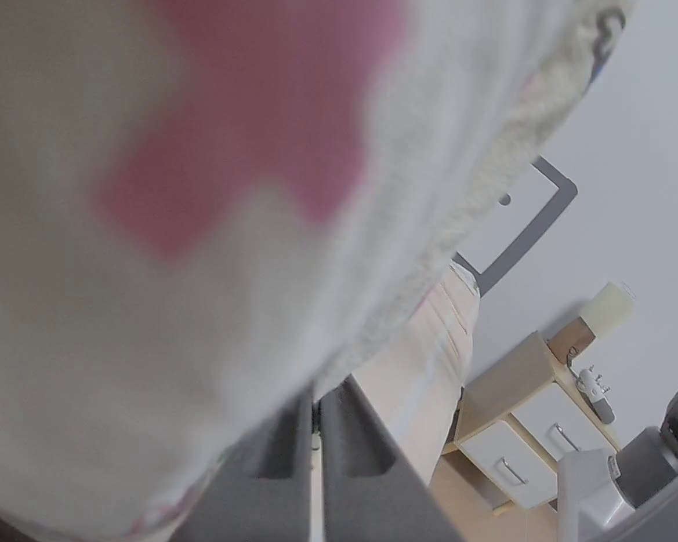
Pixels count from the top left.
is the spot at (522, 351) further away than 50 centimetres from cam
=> yes
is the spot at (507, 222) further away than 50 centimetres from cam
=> yes
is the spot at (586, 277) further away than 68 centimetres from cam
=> yes
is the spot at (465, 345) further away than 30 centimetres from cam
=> yes
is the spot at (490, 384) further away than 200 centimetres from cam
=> no
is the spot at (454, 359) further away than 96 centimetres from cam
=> no
